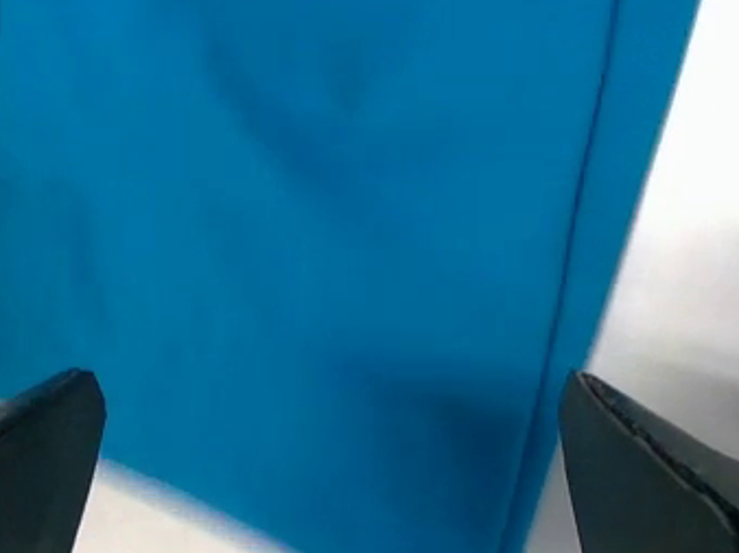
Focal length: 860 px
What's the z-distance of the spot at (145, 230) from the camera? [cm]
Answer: ~28.5 cm
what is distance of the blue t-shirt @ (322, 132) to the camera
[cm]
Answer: ~25.0 cm
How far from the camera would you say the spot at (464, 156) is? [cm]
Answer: ~23.2 cm
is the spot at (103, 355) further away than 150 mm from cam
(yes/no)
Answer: yes
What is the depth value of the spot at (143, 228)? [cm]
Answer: ~28.5 cm
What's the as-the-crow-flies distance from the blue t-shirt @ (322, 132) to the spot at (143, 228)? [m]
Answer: ~0.076 m
